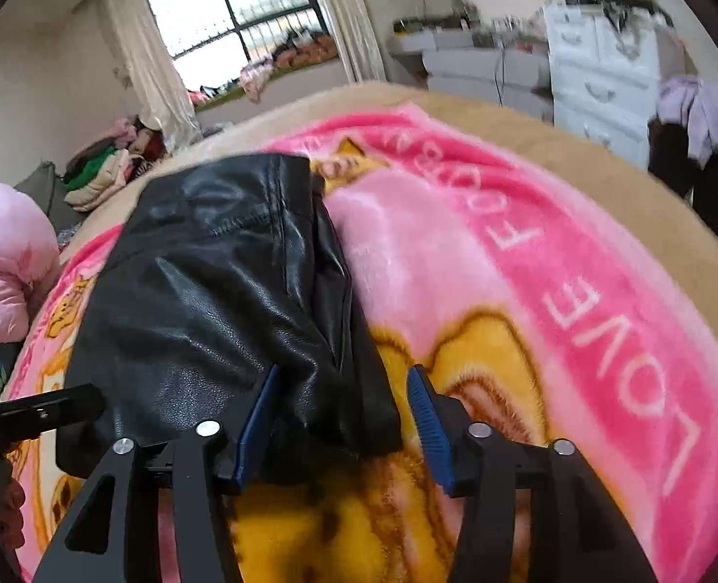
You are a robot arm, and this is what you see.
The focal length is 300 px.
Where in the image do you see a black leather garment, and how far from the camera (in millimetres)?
x=230, y=289, 147 mm
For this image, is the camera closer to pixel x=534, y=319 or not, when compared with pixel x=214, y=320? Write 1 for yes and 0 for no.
0
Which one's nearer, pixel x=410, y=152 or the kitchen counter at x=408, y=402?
No kitchen counter visible.
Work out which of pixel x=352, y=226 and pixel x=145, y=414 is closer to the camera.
pixel x=145, y=414
